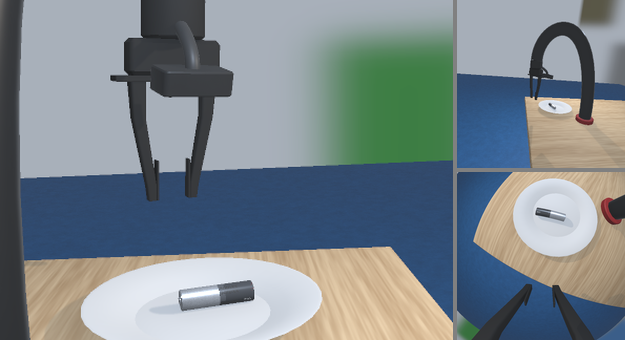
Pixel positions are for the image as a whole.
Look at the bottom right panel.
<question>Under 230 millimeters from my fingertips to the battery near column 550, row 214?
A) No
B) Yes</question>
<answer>B</answer>
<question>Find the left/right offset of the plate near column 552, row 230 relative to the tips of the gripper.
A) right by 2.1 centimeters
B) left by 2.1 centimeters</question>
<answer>A</answer>
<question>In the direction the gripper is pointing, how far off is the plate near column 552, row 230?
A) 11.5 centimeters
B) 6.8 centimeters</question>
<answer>B</answer>
